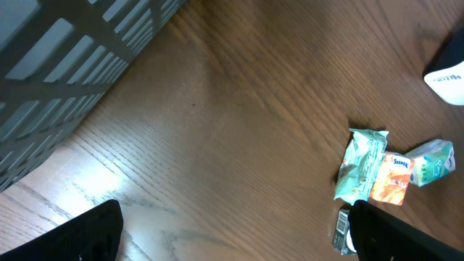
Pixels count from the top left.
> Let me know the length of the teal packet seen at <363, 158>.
109 mm.
